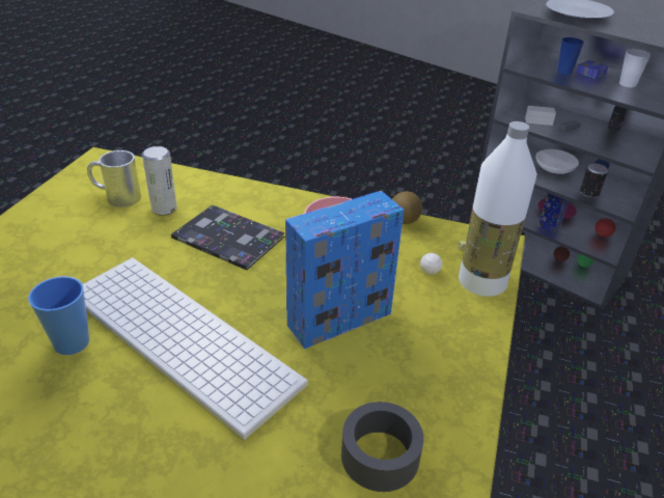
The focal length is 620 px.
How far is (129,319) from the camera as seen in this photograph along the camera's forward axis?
1.007 m

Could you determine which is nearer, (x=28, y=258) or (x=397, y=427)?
(x=397, y=427)

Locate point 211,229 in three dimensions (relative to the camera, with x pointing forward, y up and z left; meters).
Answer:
(1.222, 0.038, 0.238)

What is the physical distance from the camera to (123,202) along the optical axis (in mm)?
1286

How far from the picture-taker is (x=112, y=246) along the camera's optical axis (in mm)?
1185

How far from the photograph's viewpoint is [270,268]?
45.21 inches

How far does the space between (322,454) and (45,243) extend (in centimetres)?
70.0

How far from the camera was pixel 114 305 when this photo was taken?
40.57 inches

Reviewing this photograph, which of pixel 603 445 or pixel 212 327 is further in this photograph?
pixel 603 445

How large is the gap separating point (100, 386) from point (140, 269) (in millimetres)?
253

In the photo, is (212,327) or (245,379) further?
(212,327)

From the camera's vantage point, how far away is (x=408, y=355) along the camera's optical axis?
98.6 centimetres

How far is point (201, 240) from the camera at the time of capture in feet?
3.916

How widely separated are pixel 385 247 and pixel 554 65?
1.701m

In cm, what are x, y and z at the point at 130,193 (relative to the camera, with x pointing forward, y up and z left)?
(128.1, 11.4, 41.6)

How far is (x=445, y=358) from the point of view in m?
0.984

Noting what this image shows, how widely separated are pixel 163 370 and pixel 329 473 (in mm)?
297
